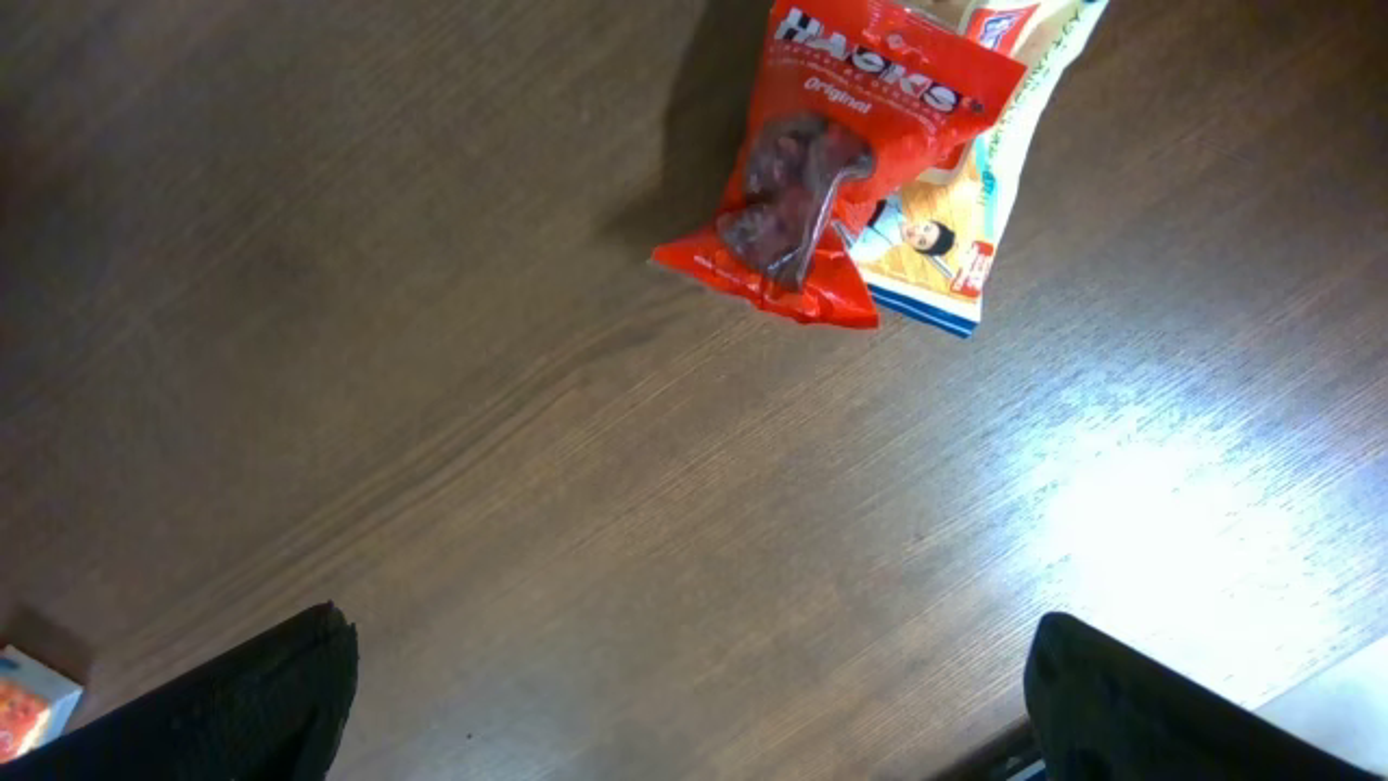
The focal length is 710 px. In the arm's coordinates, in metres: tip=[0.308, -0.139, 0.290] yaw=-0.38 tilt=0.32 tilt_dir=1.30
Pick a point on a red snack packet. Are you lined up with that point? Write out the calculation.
Red snack packet: at (879, 90)
Going straight down, the gripper lands at: (710, 393)
Offset right in the image ~ 0.073 m
Offset up in the image ~ 0.141 m
Image right, in the arm's axes = (cos(yaw), sin(yaw)) = (cos(-0.38), sin(-0.38)) = (0.929, -0.371)
Image up, in the arm's axes = (-sin(yaw), cos(yaw)) = (0.371, 0.929)
Move = offset right * image right + offset up * image up = 0.073 * (0.929, -0.371) + 0.141 * (0.371, 0.929) = (0.120, 0.104) m
Target = tip + move = (0.308, -0.139) + (0.120, 0.104) = (0.428, -0.035) m
Distance to move = sqrt(0.120**2 + 0.104**2) = 0.159 m
Lined up (within 0.02 m)? 0.159 >= 0.02, so no
